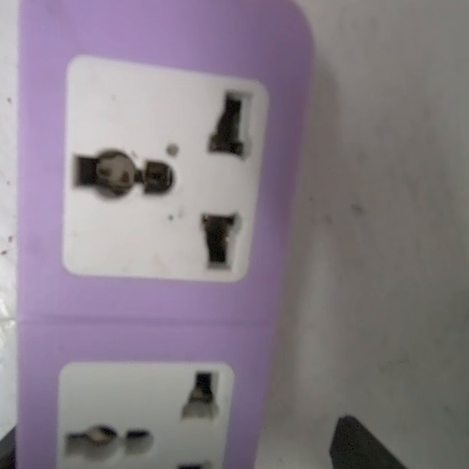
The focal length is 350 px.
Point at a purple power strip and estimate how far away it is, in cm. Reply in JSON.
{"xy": [102, 6], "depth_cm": 5.5}
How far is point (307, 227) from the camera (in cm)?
10.1
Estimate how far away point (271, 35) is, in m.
0.061
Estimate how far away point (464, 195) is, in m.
0.107
